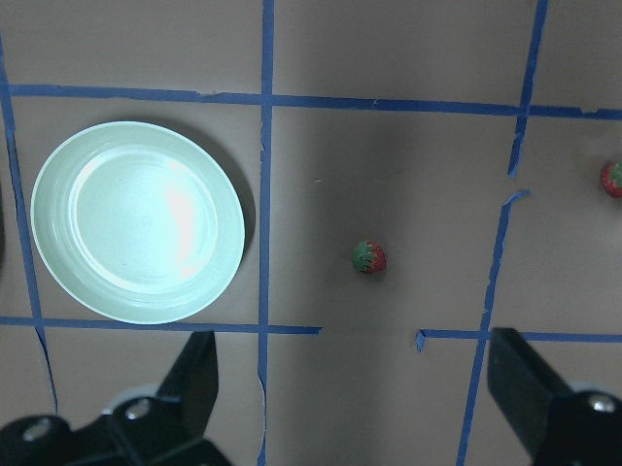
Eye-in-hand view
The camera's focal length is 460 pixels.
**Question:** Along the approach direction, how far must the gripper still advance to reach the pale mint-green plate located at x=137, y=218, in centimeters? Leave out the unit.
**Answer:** 28.2

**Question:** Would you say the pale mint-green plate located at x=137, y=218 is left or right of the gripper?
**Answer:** left

